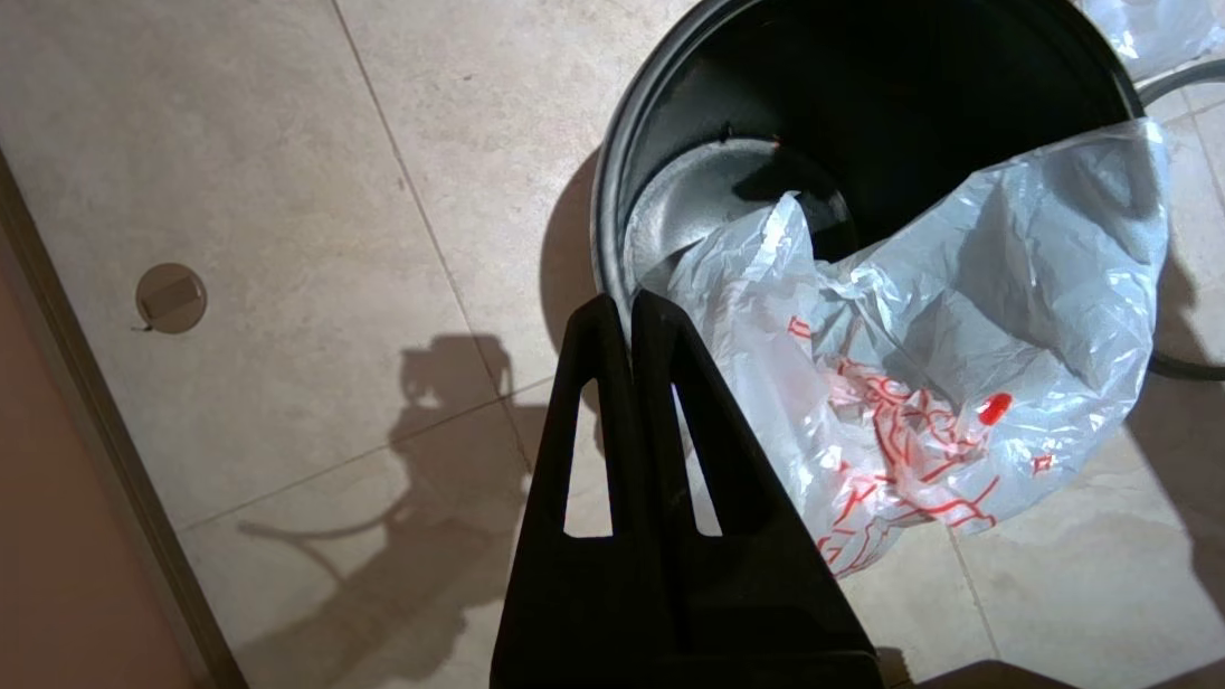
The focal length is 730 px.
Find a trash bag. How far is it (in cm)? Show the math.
Location: (930, 360)
Endpoints: (915, 219), (1010, 517)
Size in pixels = sqrt((1010 - 915)^2 + (517 - 219)^2) = 313 px
Real size: about 16.0 cm
Distance from the camera = focal length * real size / size in pixels = 730 * 16.0 / 313 = 37.3 cm
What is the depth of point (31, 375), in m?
0.529
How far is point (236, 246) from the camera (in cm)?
59.5
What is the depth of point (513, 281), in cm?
60.3
